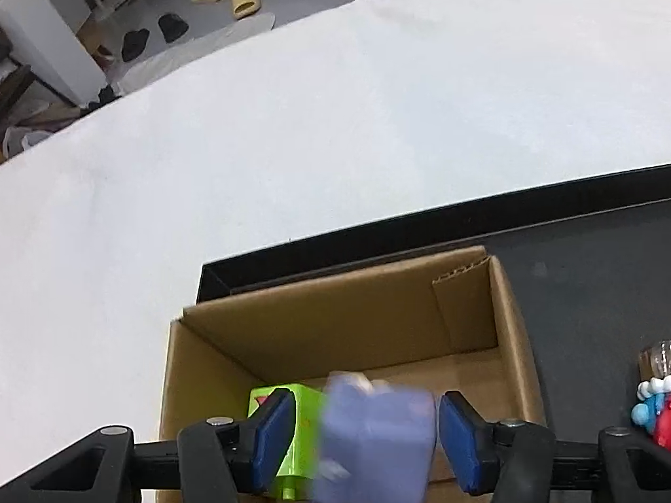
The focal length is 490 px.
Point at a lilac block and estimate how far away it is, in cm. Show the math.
Position in the image: (376, 431)
Endpoints: (319, 437), (432, 458)
Span in the image = sqrt((432 - 319)**2 + (458 - 437)**2) = 115 px
True span ~ 3.9 cm
Depth = focal length * true span / span in the image = 490 * 3.9 / 115 = 16.6 cm
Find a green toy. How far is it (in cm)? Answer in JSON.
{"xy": [299, 464], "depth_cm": 19.2}
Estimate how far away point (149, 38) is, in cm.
170.7
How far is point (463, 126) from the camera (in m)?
0.349
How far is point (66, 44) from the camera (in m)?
1.348
